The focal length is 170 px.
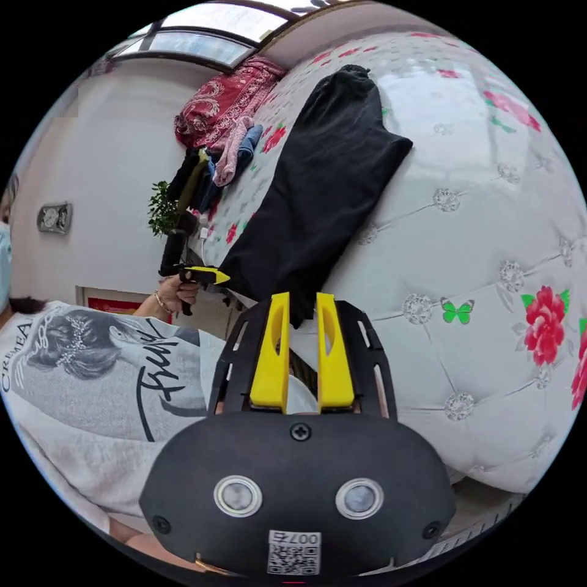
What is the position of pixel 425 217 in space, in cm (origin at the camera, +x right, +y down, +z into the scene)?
(15.9, -9.6, 15.3)

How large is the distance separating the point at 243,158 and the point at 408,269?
0.761m

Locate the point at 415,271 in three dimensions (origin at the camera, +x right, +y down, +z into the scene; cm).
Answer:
(14.0, -3.1, 16.2)

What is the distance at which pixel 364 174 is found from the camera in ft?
0.639

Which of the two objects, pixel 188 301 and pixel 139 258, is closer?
pixel 188 301

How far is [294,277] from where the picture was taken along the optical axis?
0.809ft

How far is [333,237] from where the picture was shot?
0.726ft

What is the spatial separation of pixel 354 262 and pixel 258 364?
7.65 inches

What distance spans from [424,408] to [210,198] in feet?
3.648

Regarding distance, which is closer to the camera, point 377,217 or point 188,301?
point 377,217

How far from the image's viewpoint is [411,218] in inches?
6.52

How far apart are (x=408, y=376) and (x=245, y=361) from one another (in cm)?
17.9

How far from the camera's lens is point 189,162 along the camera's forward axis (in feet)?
2.000

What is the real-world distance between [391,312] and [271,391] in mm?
171

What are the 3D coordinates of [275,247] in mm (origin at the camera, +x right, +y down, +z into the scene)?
(-28, -99, 319)

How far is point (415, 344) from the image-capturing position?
15.4 centimetres

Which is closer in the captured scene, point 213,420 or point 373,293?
point 213,420

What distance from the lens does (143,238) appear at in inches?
45.78

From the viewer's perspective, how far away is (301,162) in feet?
0.978

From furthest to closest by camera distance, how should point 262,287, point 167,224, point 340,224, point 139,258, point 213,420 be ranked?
point 139,258 → point 167,224 → point 262,287 → point 340,224 → point 213,420

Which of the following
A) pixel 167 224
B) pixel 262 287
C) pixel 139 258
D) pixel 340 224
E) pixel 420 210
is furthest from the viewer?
pixel 139 258

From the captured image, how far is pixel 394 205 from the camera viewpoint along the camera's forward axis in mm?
181

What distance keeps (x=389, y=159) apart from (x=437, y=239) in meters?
0.129
